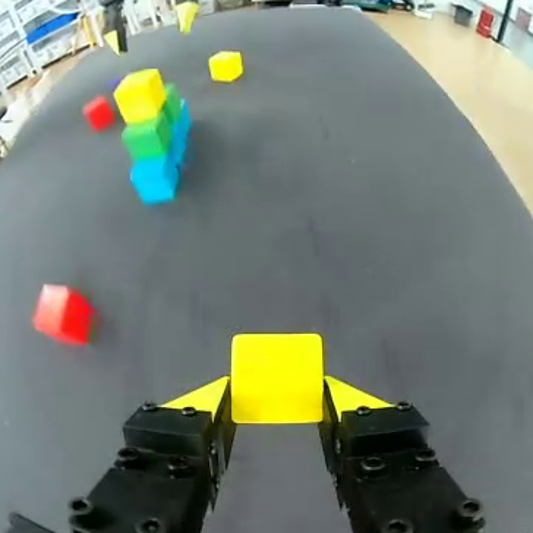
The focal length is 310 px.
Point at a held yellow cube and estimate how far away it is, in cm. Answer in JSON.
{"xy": [277, 369], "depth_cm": 10.4}
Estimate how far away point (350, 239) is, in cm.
21.8
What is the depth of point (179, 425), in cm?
7.1
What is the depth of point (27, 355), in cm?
17.9
